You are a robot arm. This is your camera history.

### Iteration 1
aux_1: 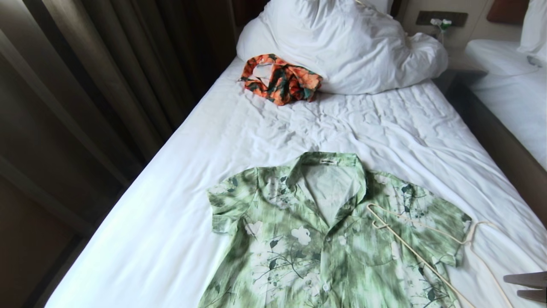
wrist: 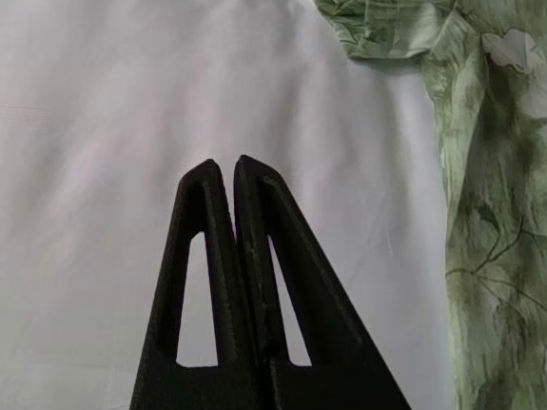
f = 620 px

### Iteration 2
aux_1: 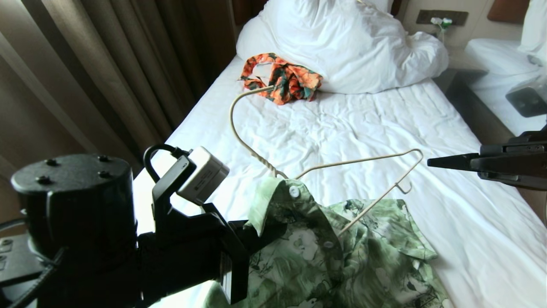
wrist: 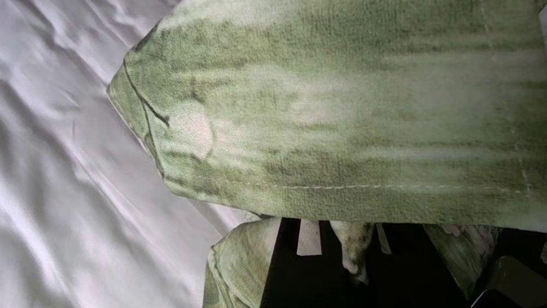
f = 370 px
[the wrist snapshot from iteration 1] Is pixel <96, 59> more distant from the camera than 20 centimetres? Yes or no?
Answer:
Yes.
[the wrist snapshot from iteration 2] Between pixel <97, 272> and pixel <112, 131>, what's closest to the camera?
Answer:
pixel <97, 272>
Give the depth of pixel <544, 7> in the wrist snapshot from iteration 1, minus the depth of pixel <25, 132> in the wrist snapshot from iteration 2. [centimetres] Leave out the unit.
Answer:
12.6
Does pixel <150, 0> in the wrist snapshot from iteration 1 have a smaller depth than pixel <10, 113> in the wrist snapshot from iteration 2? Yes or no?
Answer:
No.
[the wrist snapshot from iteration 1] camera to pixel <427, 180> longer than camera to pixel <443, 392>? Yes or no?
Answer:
Yes.
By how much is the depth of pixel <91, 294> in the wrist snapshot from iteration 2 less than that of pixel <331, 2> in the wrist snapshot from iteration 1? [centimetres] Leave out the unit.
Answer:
14.0
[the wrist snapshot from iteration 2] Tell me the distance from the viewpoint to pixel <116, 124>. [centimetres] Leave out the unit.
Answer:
36.0
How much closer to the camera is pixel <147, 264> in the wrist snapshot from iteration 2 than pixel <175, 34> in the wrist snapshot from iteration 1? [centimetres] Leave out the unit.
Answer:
7.8
